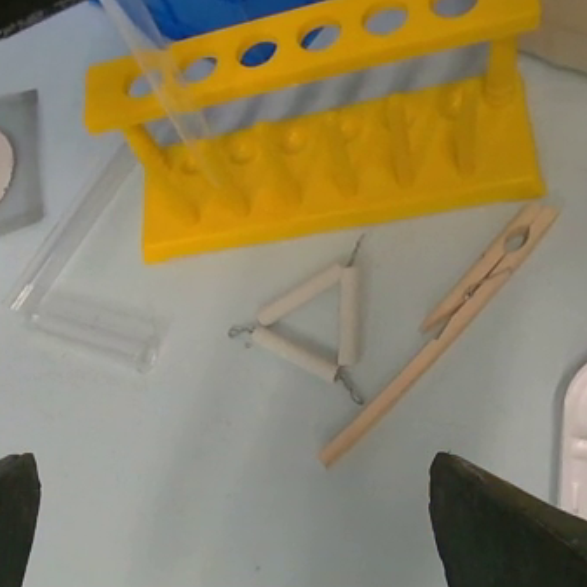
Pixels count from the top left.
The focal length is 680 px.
Question: Gust hitting the yellow test-tube rack located at 408,154 on its centre-facing side: would it move right or left in the photo?
Answer: right

Question: Mirror this picture across its horizontal midline: is the blue divided bin located at 187,2 now left or right of centre?
Answer: left

